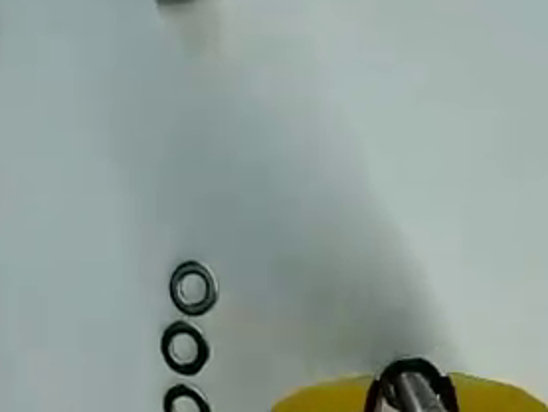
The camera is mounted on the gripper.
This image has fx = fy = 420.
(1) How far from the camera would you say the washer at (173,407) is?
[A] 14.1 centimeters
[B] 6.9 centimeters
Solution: A
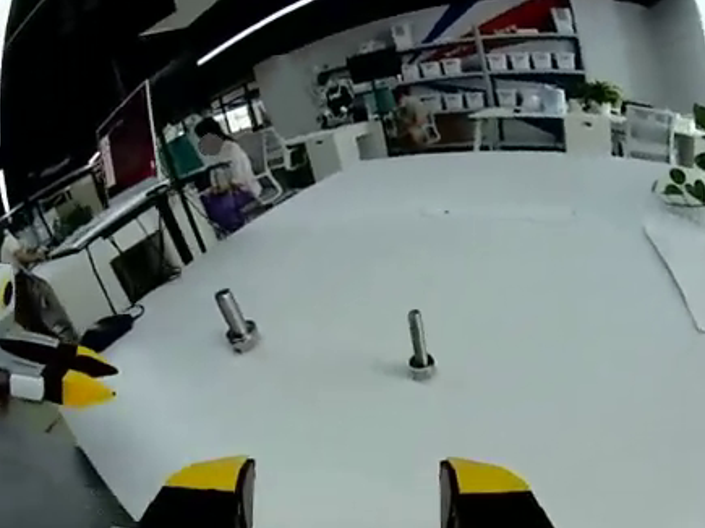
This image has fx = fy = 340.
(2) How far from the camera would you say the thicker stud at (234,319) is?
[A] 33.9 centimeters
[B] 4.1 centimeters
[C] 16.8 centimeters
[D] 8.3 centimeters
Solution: A
